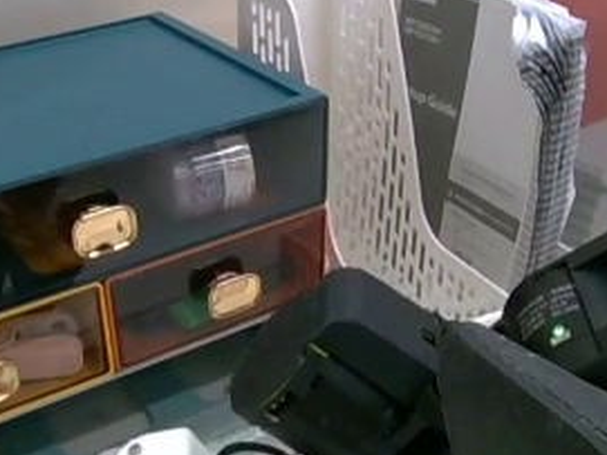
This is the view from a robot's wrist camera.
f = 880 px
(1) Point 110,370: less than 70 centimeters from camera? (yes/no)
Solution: yes
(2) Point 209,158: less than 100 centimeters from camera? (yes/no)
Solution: yes
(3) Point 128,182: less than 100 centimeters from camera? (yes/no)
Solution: yes
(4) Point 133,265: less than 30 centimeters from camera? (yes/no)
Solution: no
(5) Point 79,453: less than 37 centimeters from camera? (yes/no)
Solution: no
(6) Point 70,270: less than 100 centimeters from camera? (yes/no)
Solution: yes
